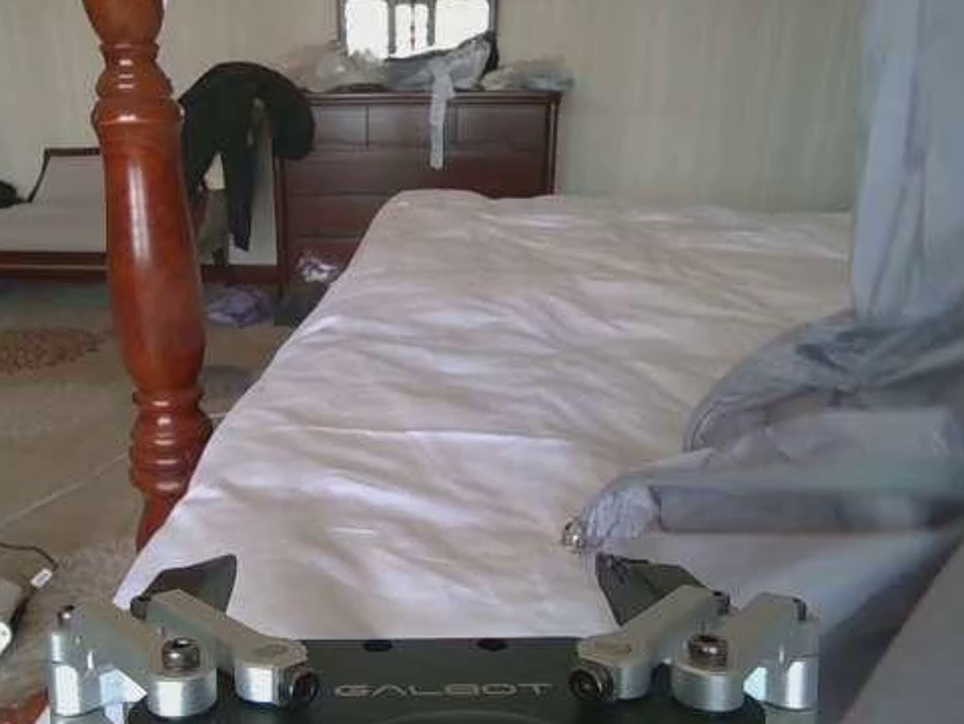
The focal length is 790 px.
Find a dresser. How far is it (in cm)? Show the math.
Pixel: (369, 157)
Edges: (274, 191), (553, 179)
Size in pixels = √((553 − 274)² + (191 − 179)²) = 279 px
Physical size ≈ 116.1 cm
Distance from the camera = focal length × physical size / size in pixels = 790 × 116.1 / 279 = 328.7 cm
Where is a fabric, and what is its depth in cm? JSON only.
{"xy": [504, 353], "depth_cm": 70.5}
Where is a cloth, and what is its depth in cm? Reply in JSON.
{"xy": [223, 103], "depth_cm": 292.1}
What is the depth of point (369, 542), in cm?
39.5
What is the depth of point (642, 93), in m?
3.536
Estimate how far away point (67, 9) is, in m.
3.626
